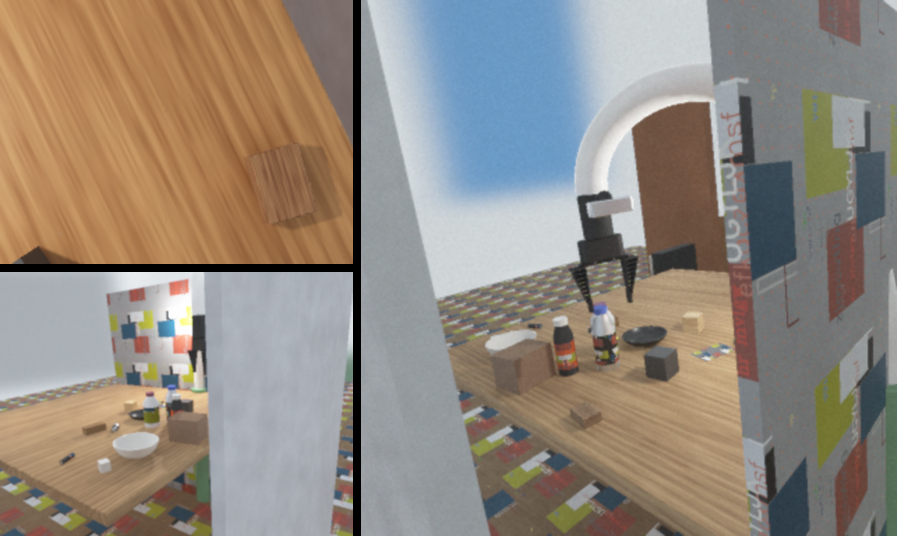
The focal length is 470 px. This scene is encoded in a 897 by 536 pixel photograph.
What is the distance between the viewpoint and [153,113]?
337 millimetres

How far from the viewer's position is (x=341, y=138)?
1.126 ft

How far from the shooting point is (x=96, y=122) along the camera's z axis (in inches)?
13.13

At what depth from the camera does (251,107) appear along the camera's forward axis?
0.341 meters
